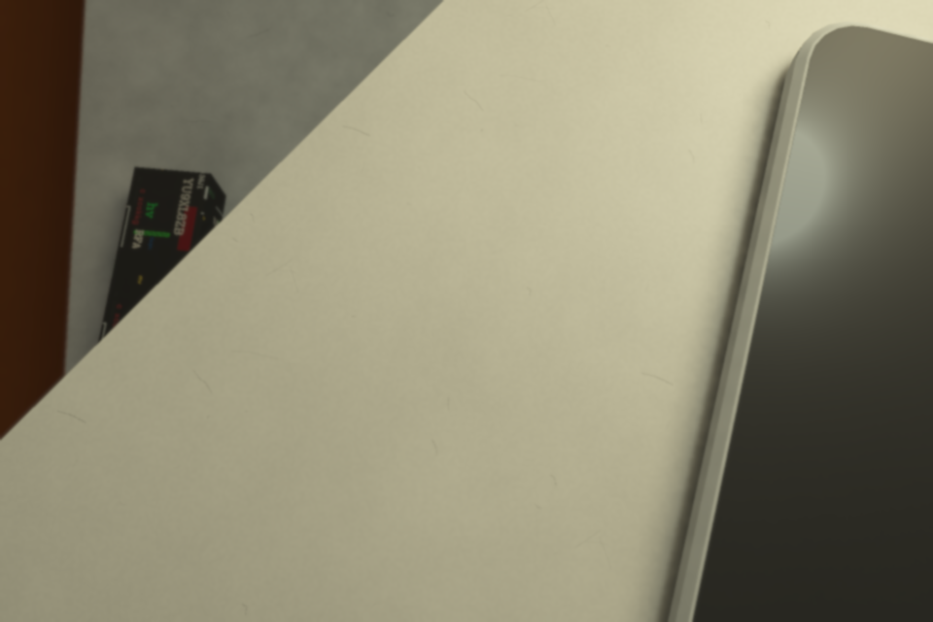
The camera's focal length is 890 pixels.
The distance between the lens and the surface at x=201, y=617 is 0.14 m.
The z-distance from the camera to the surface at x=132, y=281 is 0.49 m.
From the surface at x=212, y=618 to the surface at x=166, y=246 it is 0.39 m.
